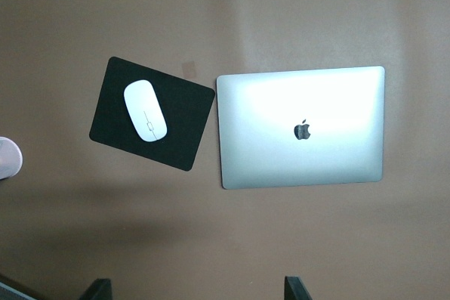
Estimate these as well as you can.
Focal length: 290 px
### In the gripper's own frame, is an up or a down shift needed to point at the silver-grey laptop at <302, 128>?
Move up.

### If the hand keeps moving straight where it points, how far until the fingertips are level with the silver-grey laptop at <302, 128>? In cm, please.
That'd be 38.8 cm.

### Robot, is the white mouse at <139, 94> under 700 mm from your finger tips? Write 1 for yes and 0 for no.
1

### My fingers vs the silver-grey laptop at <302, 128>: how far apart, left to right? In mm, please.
About 165 mm to the right.

